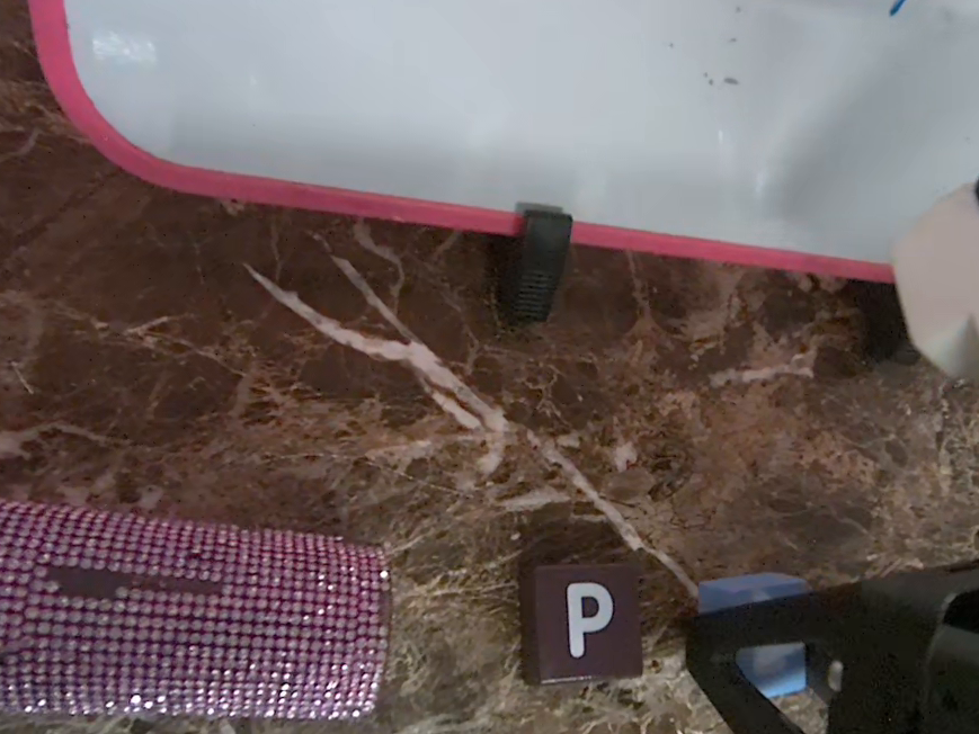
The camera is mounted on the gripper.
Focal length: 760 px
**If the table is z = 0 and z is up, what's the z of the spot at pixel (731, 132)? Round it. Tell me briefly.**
It's 5 cm up.

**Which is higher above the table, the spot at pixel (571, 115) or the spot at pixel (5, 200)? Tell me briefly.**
It's the spot at pixel (571, 115).

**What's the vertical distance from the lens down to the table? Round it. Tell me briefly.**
It's 20 cm up.

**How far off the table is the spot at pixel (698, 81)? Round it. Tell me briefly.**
It's 6 cm up.

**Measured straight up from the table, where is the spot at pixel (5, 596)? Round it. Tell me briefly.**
Its height is 4 cm.

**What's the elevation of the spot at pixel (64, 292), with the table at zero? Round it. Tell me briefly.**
It's 0 cm up.

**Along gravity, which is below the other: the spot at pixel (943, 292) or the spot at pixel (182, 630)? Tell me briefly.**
It's the spot at pixel (182, 630).

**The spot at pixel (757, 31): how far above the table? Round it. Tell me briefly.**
Its height is 7 cm.

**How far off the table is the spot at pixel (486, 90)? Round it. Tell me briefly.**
It's 5 cm up.

